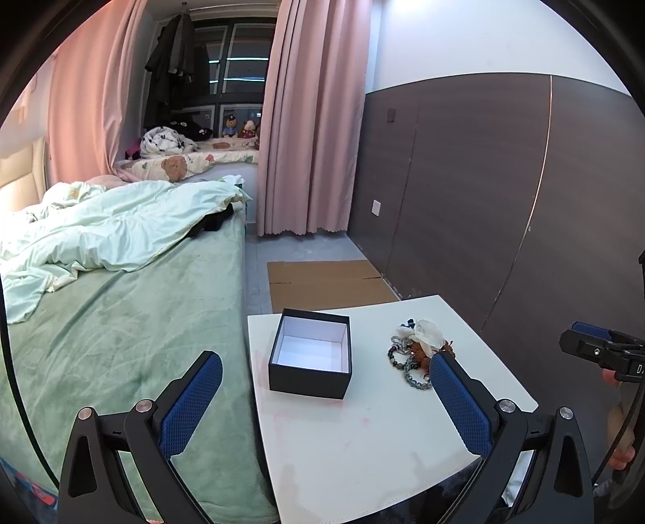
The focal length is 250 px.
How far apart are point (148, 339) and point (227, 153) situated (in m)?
1.559

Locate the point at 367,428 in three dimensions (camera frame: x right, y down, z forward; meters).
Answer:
(0.055, 0.192, 0.276)

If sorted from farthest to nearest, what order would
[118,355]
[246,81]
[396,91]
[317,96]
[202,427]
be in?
1. [246,81]
2. [317,96]
3. [396,91]
4. [118,355]
5. [202,427]

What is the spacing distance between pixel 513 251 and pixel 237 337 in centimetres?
82.7

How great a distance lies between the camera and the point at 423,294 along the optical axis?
1136 mm

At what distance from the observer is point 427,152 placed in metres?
0.997

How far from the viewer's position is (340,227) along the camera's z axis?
75.83 inches

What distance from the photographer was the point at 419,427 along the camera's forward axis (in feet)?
0.910

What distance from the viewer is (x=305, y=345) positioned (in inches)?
15.45

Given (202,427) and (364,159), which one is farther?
(364,159)

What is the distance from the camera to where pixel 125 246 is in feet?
1.762

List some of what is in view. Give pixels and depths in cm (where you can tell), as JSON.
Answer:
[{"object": "open black box", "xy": [311, 359], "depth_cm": 37.0}, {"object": "bed", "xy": [121, 335], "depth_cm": 32.9}, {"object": "rumpled pale duvet", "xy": [109, 234]}]

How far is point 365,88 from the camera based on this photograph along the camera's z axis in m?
1.428

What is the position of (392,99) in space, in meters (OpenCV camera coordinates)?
(0.412, -1.098, 1.175)

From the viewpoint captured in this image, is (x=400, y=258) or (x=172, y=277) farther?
(x=400, y=258)

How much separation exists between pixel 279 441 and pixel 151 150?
202.8 cm

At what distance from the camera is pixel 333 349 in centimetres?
39.2

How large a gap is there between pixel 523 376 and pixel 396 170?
1190mm
